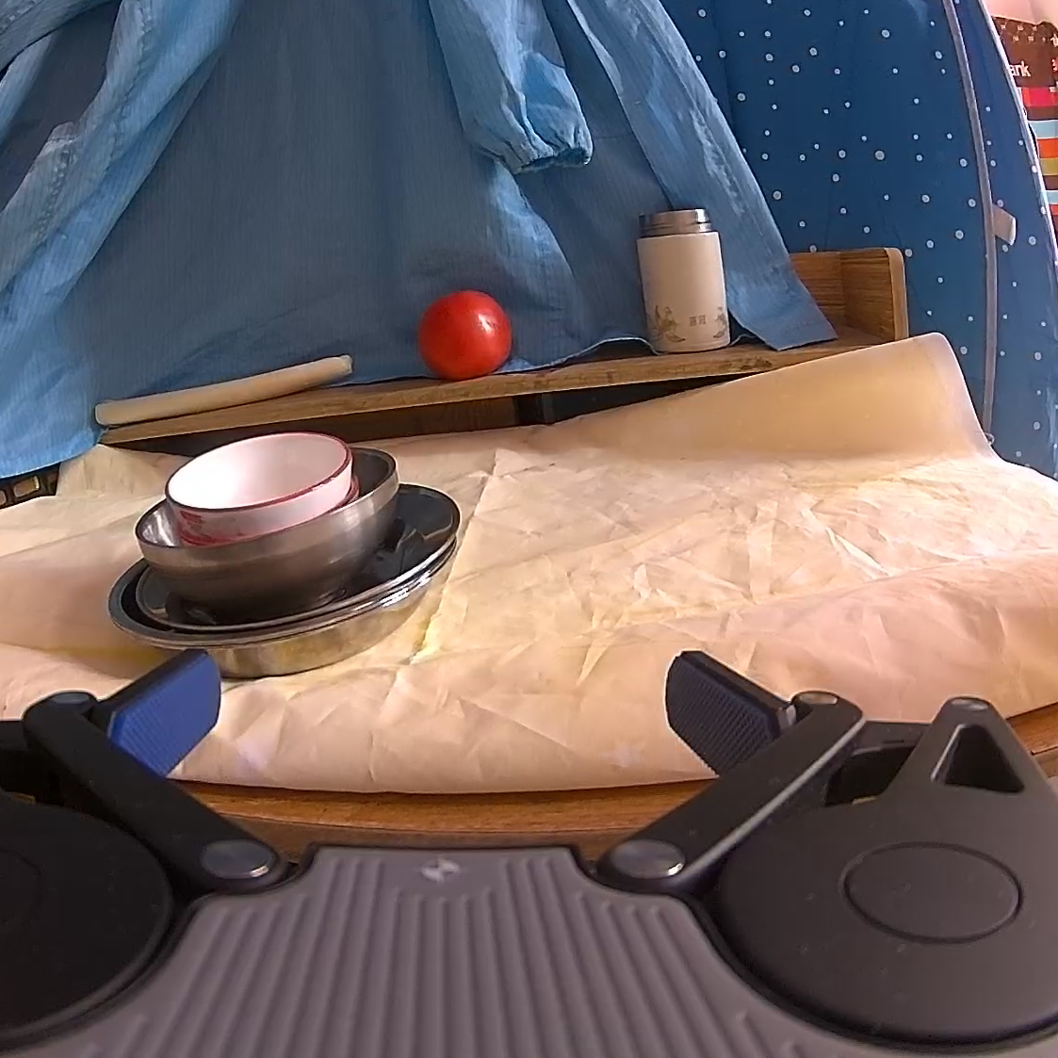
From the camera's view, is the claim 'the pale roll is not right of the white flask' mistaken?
No
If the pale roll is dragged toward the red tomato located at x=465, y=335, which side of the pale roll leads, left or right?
Right
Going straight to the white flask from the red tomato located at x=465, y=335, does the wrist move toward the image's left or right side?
Right
